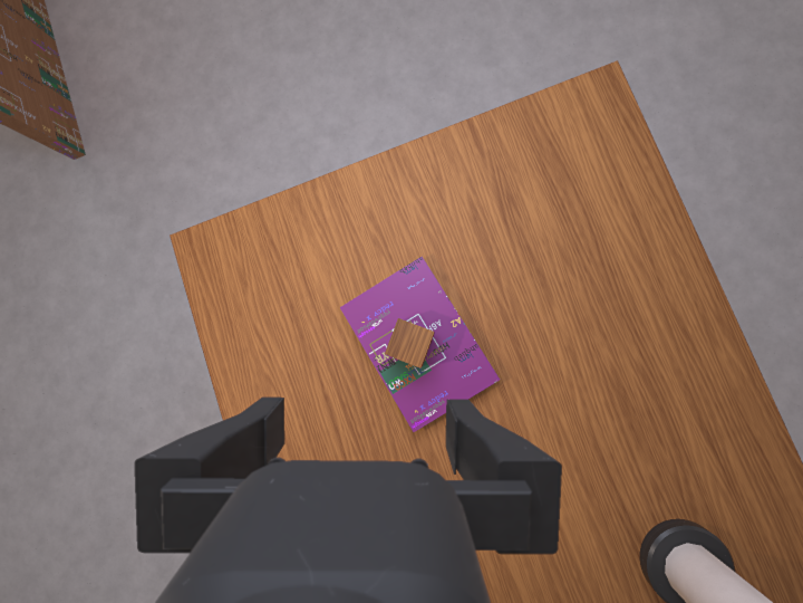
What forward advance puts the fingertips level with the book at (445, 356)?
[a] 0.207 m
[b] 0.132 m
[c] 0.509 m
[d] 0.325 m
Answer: d
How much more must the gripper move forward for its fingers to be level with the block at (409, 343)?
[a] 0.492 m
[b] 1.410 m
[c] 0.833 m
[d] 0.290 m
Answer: d
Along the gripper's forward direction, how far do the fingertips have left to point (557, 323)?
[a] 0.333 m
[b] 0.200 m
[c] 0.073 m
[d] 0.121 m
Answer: a
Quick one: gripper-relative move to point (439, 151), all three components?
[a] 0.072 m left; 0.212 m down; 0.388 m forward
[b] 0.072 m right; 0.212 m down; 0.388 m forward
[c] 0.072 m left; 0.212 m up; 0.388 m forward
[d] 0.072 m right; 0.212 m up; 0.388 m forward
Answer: d
